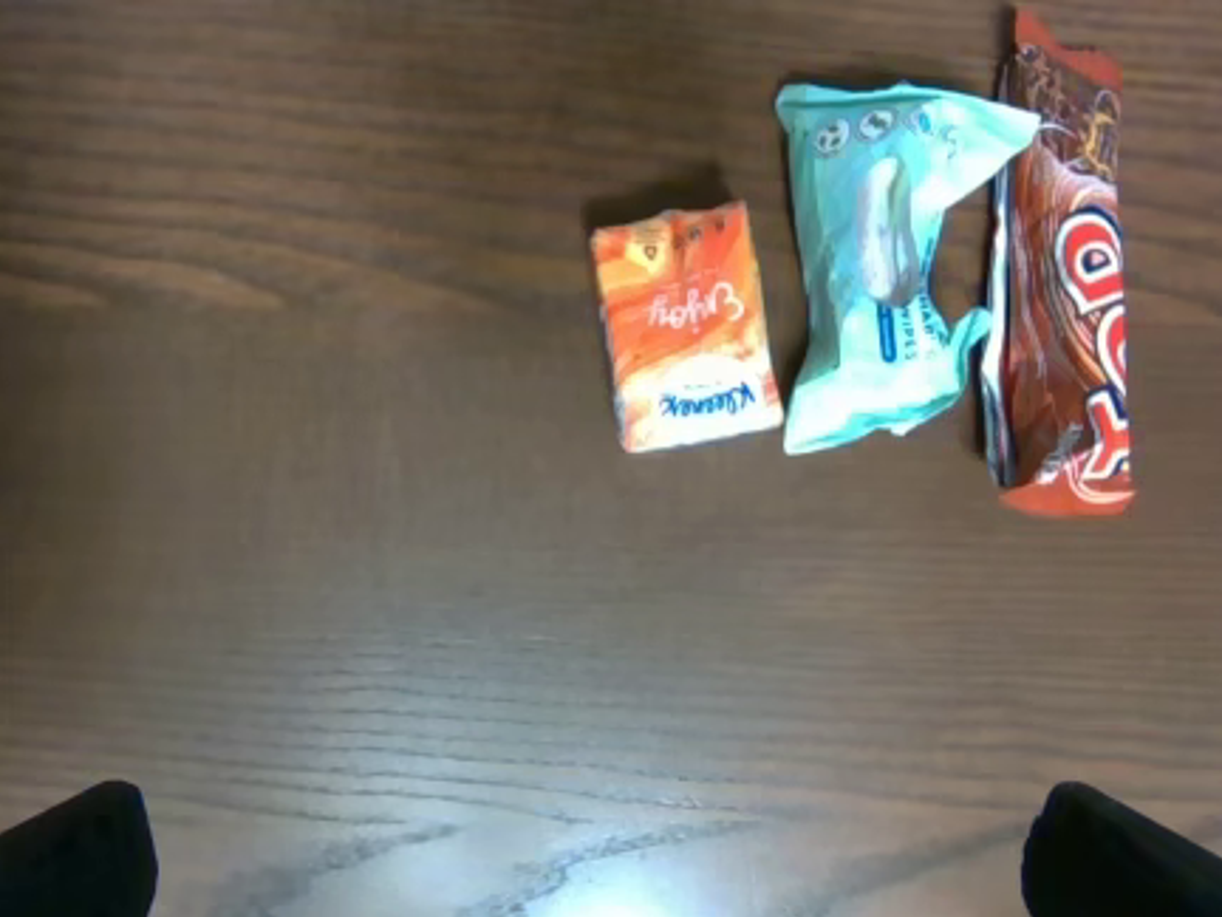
<question>Does a 80mm opening suffice to grasp the small orange packet across its width? Return a boolean.</question>
<answer>true</answer>
<question>From this vantage point, how far off is the teal wrapper in millimeters?</question>
<answer>284mm</answer>
<question>What is the longest dimension of the small orange packet in millimeters?</question>
<answer>75mm</answer>
<question>Can you tell how far the small orange packet is from the camera in millimeters?</question>
<answer>290mm</answer>
